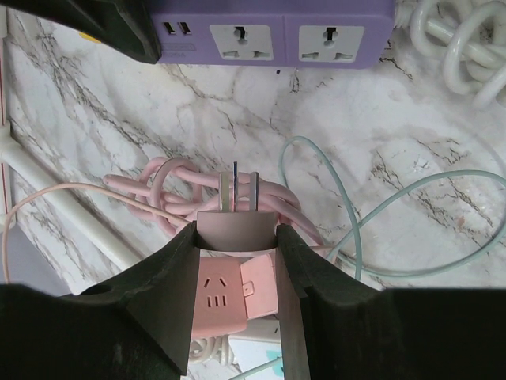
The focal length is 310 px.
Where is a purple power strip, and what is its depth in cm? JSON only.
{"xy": [183, 23], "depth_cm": 15.7}
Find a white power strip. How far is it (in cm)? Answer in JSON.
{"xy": [255, 346], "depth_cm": 30.0}
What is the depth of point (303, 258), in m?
0.099
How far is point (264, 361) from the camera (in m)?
0.304
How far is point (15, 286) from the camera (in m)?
0.034
